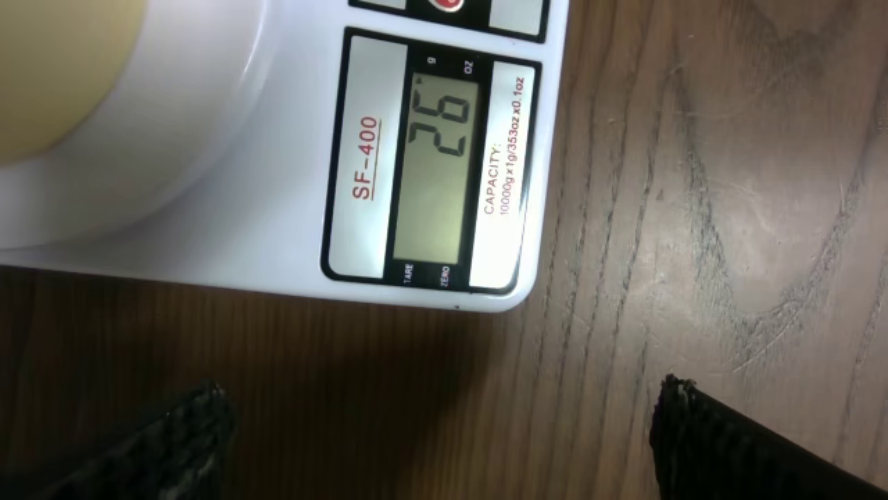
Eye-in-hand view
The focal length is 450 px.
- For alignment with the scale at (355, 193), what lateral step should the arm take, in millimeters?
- Left 24 mm.
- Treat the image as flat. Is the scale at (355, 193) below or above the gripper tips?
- Above.
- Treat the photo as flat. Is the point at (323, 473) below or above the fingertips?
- Below.
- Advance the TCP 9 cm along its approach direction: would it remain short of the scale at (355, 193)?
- Nope.
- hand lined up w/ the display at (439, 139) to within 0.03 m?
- Nope.
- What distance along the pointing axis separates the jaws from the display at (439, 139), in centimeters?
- 5.8 cm.
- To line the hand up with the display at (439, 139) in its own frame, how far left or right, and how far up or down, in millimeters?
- Left 2 mm, up 44 mm.
